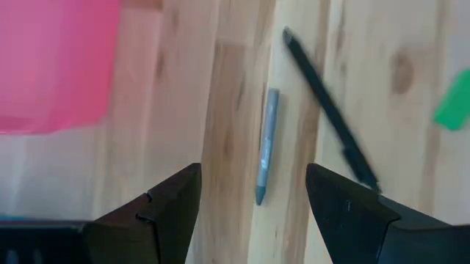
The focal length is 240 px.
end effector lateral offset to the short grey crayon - 1.3 cm right
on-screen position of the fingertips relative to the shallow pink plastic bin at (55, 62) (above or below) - below
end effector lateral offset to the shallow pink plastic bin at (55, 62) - 15.2 cm left
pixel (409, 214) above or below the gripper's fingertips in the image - below
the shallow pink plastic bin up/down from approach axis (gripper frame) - 4.5 cm up
